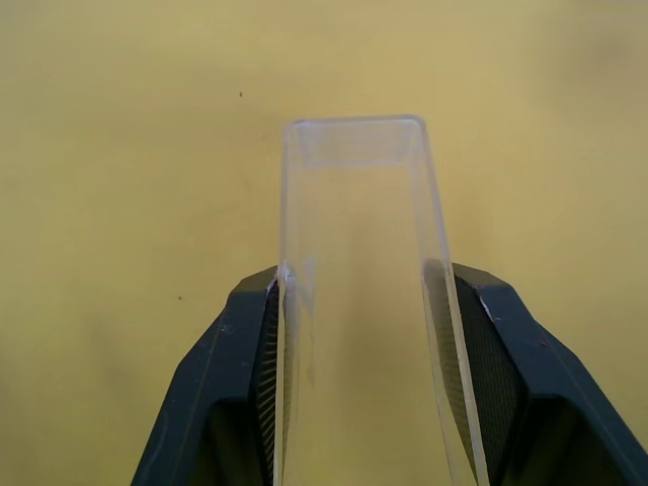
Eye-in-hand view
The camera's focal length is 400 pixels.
| distance from camera to the spot at pixel (261, 425) | 6.3cm |
| depth of the spot at pixel (459, 339) | 7.8cm |
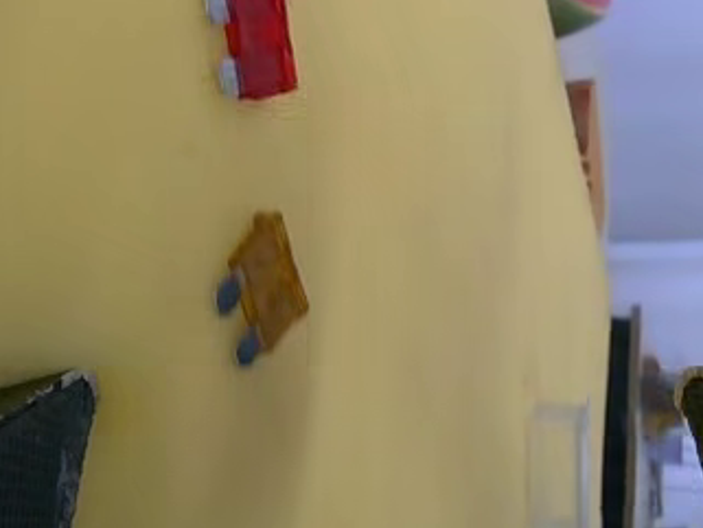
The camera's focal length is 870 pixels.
| distance from camera to the red fuse at (255, 29) | 12.4cm |
| depth of the amber fuse at (266, 285) | 13.4cm |
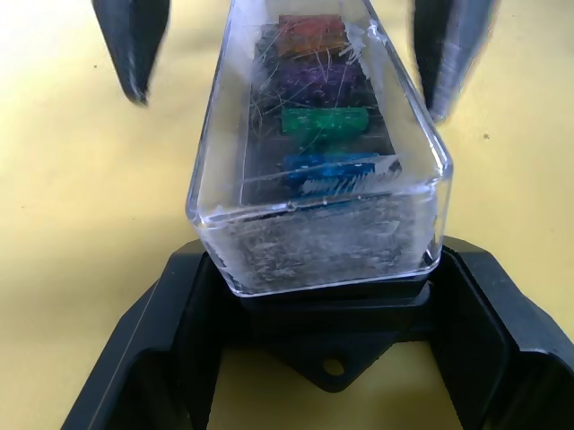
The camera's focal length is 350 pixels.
| distance from camera to the fuse box at (326, 345) | 7.6cm |
| depth of the spot at pixel (291, 254) | 6.1cm |
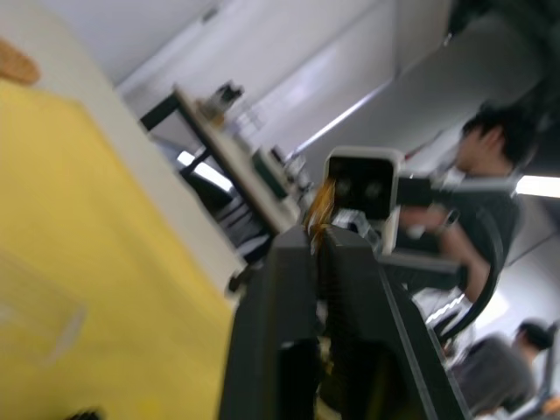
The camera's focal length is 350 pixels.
| distance from camera to the spot at pixel (72, 293) | 25.4cm |
| depth of the spot at pixel (402, 198) | 20.4cm |
